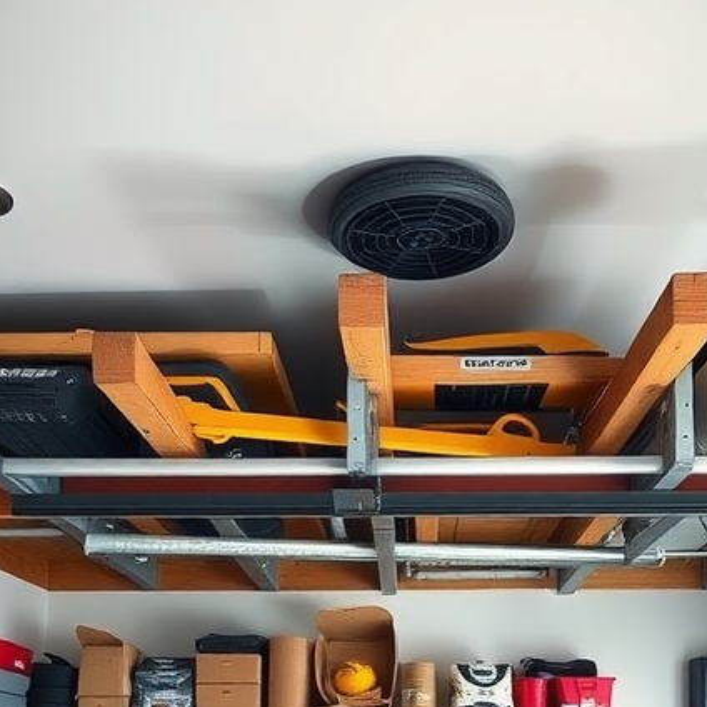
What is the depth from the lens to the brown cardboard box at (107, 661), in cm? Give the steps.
Edge pixels: (103, 630), (103, 696)
Physical span parallel to the image plane ≈ 26.6 cm
Apparent span = 696 − 630 = 66 px
Focal length ≈ 1350 px
Depth = focal length × physical span / apparent span = 1350 × 26.6 / 66 = 544.1 cm
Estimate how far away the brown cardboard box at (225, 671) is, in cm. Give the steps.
Edge pixels: (195, 669), (263, 669)
Physical span parallel to the image plane ≈ 27.6 cm
Apparent span = 263 − 195 = 68 px
Depth = focal length × physical span / apparent span = 1350 × 27.6 / 68 = 547.9 cm
